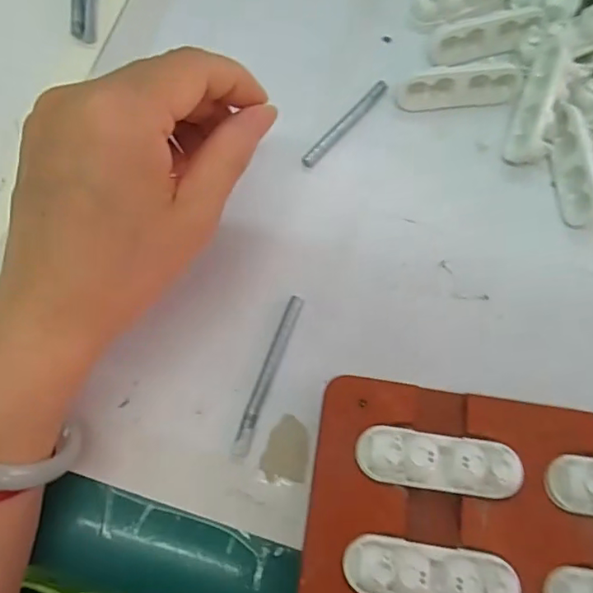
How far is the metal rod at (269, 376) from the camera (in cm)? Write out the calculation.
Edges: (296, 296), (236, 459)
True span ≈ 7.7 cm
Span in pixels = √((296 - 236)² + (459 - 296)²) = 174 px
Focal length ≈ 550 px
Distance from the camera = focal length · true span / span in pixels = 550 · 7.7 / 174 = 24.3 cm
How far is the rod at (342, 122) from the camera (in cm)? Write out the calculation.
Edges: (386, 83), (303, 165)
True span ≈ 6.0 cm
Span in pixels = √((386 - 303)² + (165 - 83)²) = 117 px
Distance from the camera = focal length · true span / span in pixels = 550 · 6.0 / 117 = 28.2 cm
